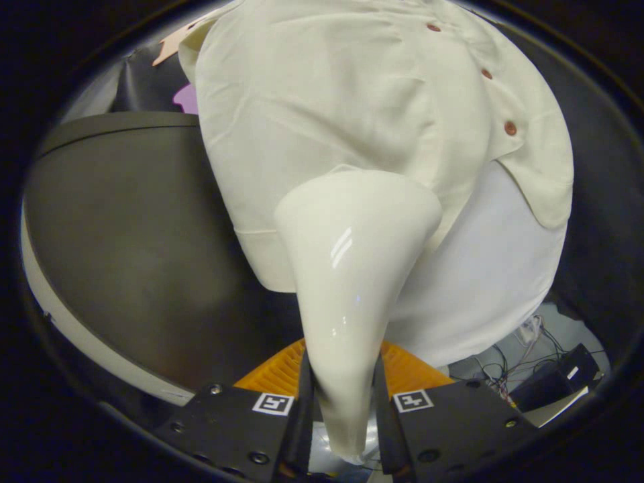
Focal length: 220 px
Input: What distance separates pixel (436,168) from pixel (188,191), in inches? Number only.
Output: 7.0
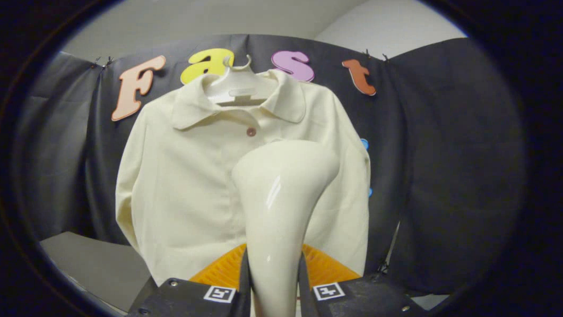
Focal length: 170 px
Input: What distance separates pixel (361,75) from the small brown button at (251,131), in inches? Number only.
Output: 30.9
